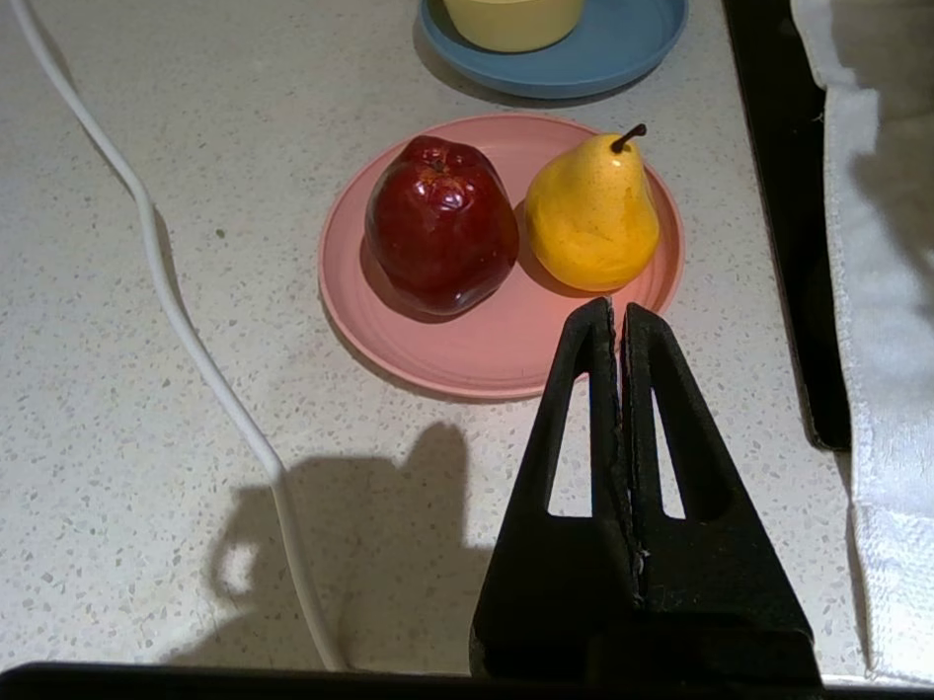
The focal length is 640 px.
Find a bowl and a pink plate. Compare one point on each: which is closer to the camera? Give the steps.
Bowl: at (511, 20), depth ≈ 44.2 cm
Pink plate: at (477, 355), depth ≈ 34.1 cm
Compare the depths: 34.1 < 44.2
Closer: pink plate
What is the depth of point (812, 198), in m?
0.402
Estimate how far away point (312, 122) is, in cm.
44.0
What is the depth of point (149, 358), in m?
0.344
